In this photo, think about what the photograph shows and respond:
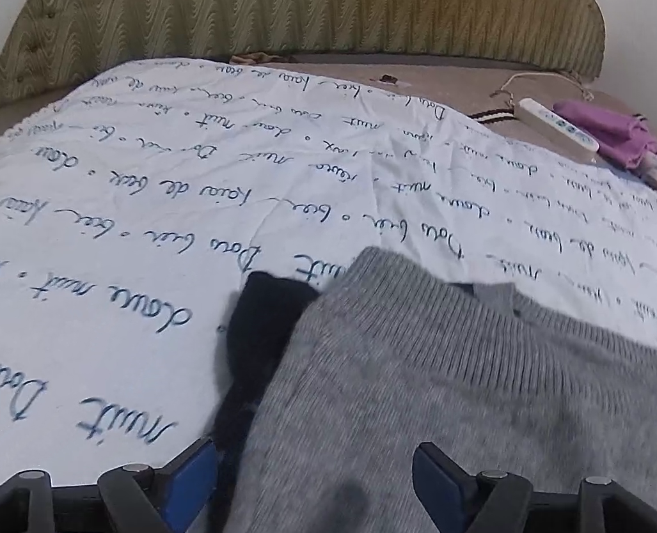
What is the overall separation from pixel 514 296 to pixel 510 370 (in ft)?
0.273

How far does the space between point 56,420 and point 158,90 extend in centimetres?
40.1

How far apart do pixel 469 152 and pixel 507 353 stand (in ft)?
0.995

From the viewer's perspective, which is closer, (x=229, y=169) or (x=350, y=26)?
(x=229, y=169)

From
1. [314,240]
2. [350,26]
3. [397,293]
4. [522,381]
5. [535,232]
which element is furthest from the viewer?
[350,26]

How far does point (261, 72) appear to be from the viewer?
539 mm

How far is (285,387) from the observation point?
0.612 ft

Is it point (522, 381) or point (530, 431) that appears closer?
point (530, 431)

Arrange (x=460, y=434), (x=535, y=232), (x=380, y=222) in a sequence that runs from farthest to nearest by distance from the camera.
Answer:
(x=535, y=232)
(x=380, y=222)
(x=460, y=434)

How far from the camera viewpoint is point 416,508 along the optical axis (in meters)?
0.172

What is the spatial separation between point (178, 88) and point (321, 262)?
1.036 ft

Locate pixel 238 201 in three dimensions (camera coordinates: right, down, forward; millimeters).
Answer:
(-64, -48, 338)

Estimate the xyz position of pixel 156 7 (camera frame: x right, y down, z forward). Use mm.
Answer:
(-262, -416, 634)

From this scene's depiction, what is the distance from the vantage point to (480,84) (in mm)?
1022

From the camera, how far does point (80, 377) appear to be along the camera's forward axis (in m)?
0.197

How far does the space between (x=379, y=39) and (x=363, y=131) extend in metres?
0.604

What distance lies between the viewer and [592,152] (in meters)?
0.749

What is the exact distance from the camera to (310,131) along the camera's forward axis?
1.495ft

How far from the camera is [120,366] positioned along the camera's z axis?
208mm

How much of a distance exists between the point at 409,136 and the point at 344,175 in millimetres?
134

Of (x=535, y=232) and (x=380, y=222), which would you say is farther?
(x=535, y=232)

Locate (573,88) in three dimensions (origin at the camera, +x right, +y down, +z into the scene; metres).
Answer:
(0.779, -0.600, 1.321)

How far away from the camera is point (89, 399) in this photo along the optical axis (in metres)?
0.190
